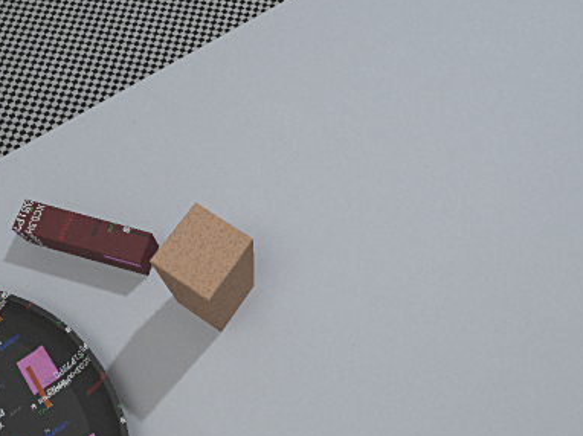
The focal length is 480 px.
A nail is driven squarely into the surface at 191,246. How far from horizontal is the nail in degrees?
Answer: 90 degrees
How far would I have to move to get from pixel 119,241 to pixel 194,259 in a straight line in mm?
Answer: 102 mm
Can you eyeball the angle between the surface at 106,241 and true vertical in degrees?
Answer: 90 degrees
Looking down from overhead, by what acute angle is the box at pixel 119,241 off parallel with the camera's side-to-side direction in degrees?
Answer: 14 degrees
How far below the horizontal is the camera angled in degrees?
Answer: 67 degrees
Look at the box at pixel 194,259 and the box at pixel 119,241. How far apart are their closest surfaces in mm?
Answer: 30 mm
